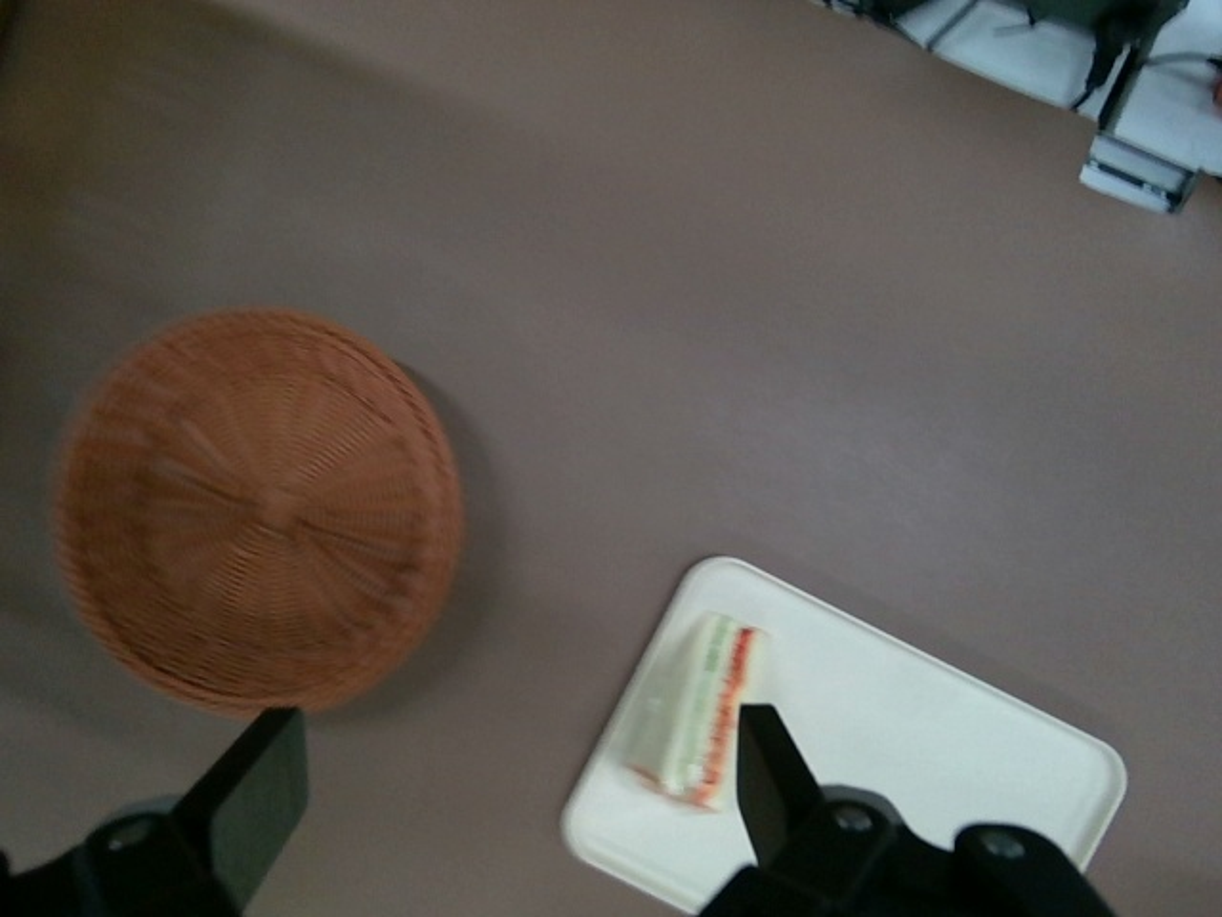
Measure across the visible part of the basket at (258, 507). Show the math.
Actual size ≈ 29.1 cm
Edge pixels: (57, 527), (460, 495)
Size in the image = sqrt((460 - 57)^2 + (527 - 495)^2) = 404 px
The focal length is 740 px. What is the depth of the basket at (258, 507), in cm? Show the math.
Depth = focal length * actual size / size in the image = 740 * 29.1 / 404 = 53.3 cm
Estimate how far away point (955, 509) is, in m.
0.569
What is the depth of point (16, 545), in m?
0.587
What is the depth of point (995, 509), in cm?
56.8
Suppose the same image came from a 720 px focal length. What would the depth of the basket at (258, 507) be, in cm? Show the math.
Depth = focal length * actual size / size in the image = 720 * 29.1 / 404 = 51.9 cm
